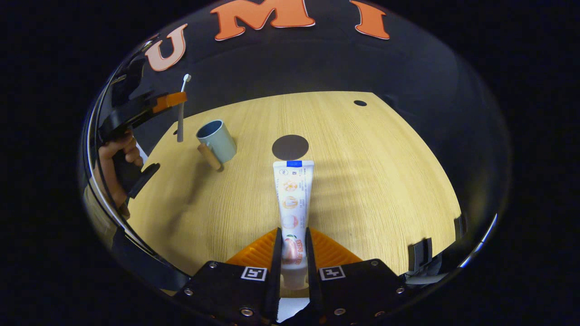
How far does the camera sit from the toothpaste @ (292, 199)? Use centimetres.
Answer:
It's about 12.1 cm away.
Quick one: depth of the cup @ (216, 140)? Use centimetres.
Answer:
Estimated at 30.3 cm.
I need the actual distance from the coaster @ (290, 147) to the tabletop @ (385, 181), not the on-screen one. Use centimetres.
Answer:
My estimate is 24.4 cm.
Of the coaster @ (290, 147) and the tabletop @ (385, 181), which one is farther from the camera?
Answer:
The coaster, it's more distant.
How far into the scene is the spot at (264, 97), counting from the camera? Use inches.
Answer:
Around 23.8 in.
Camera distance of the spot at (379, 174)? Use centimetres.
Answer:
Roughly 27.5 cm from the viewpoint.
